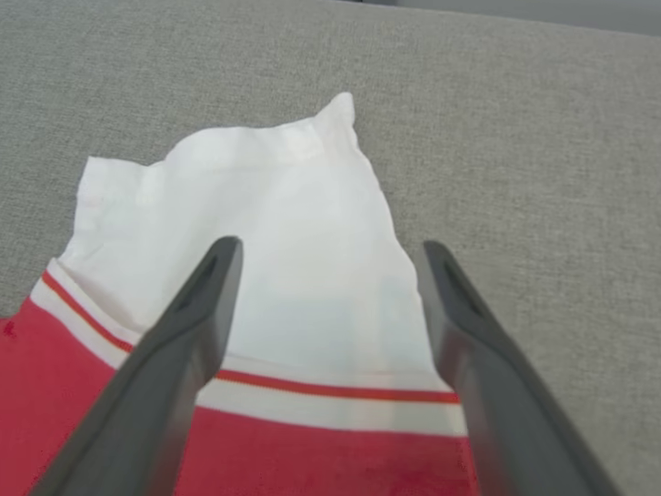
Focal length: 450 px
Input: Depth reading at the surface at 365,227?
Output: 17.4 cm
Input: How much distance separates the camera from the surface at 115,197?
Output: 18.1 cm
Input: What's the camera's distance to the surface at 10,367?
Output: 16.5 cm
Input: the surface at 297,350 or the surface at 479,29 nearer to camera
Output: the surface at 297,350
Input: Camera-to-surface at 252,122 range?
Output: 19.6 cm
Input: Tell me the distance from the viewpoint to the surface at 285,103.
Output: 19.9 cm
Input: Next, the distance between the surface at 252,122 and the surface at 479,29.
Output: 12.3 cm
